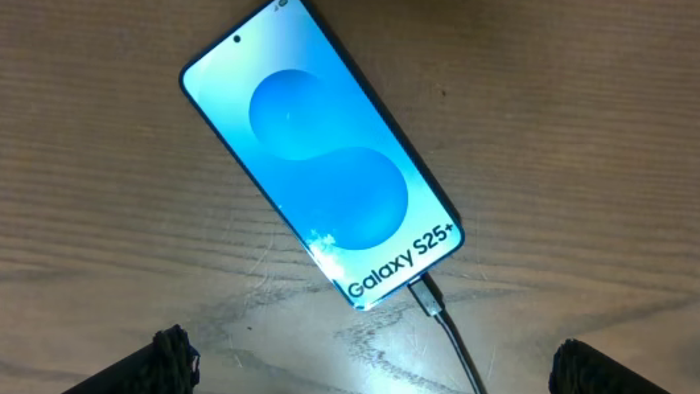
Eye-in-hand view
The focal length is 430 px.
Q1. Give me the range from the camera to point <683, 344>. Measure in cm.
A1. 24.8 cm

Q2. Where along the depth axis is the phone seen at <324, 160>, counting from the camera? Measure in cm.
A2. 22.3 cm

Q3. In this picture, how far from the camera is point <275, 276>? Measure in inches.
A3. 9.6 in

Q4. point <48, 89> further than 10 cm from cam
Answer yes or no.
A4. yes

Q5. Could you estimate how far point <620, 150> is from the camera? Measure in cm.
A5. 22.8 cm

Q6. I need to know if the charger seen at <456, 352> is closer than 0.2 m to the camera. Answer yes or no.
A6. no

